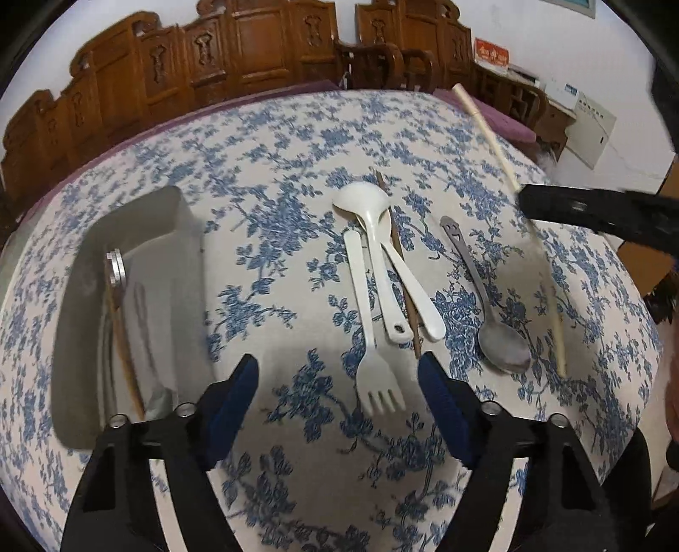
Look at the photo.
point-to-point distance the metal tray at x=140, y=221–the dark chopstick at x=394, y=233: 245 mm
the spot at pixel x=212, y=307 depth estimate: 181 mm
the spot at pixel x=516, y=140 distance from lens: 754 mm
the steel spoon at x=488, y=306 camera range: 182 mm
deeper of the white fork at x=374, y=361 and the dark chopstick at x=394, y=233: the dark chopstick
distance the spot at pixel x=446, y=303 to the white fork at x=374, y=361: 73 mm
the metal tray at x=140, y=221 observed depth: 194 mm
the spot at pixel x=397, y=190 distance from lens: 261 mm
